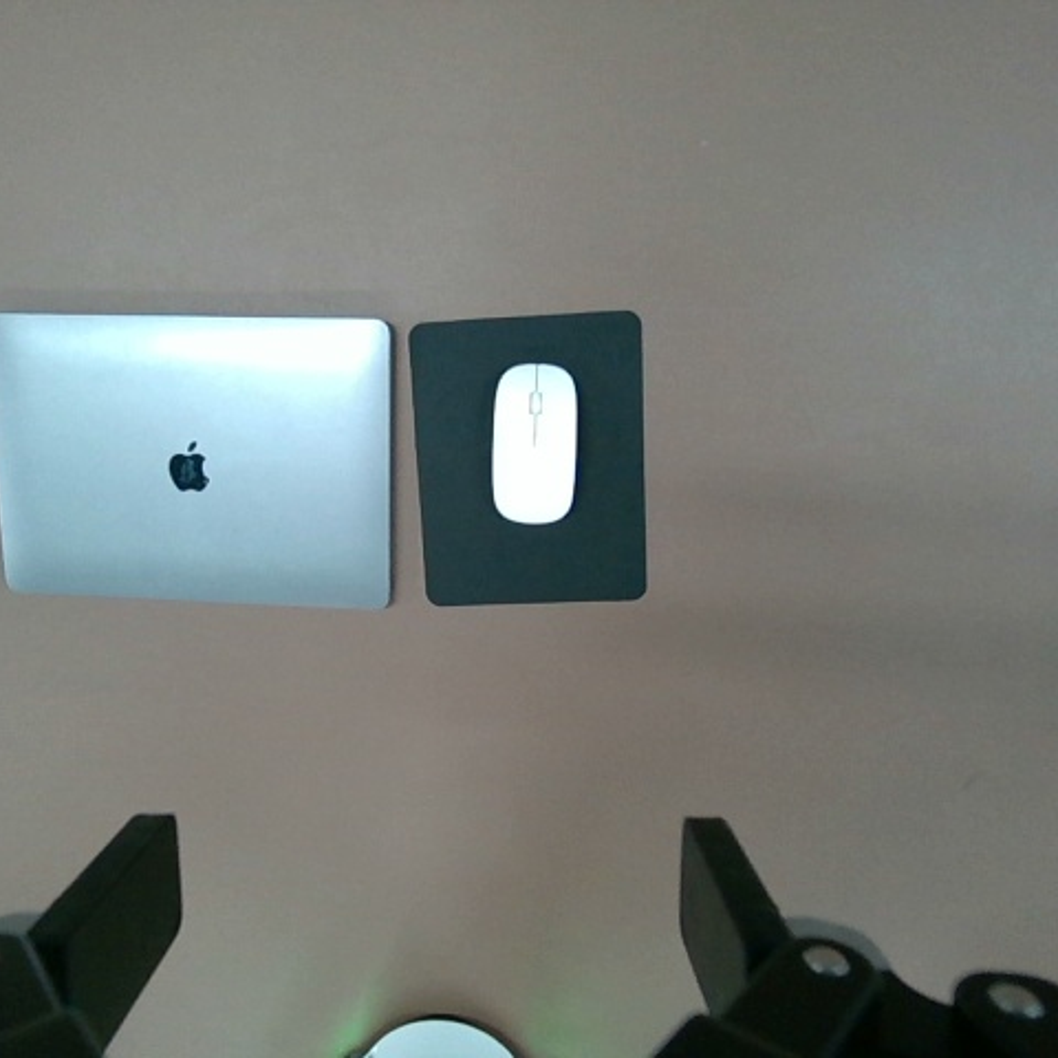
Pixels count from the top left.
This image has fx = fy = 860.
- In a horizontally flipped copy of this image, which side of the silver laptop would the mouse be on, right or left?
= left
- If the silver laptop were tagged 'large' and the mouse tagged 'small', would the tags be wrong?
= no
- Is the silver laptop's pixel x-coordinate greater than half the image width?
= no
- Set down on a tray, which would leave more free space on it, the silver laptop or the mouse?
= the mouse
